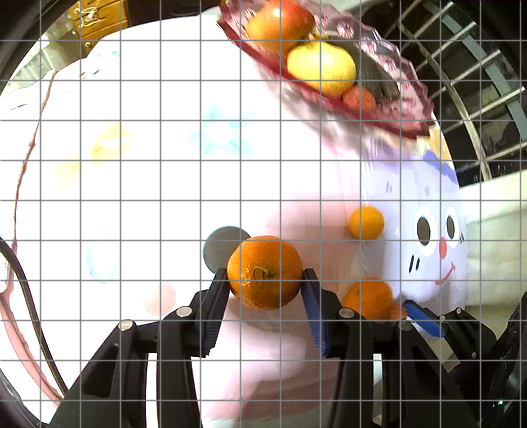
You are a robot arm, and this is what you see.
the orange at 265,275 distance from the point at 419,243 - 22.0 centimeters
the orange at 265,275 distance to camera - 9.9 centimeters
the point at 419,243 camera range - 19.9 centimeters
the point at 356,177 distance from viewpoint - 18.7 centimeters
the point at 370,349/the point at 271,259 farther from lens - the point at 271,259
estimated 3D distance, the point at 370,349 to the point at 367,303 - 9.3 centimeters
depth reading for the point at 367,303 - 13.3 centimeters
